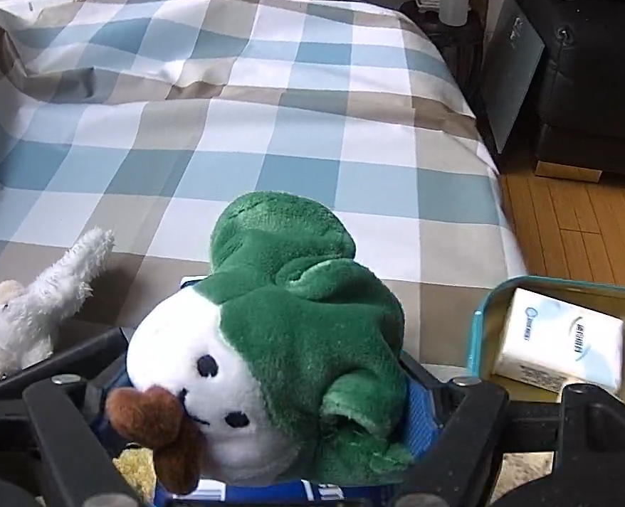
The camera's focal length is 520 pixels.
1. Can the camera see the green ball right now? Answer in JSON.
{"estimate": false}
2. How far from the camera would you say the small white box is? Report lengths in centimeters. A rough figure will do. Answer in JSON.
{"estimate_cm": 26}
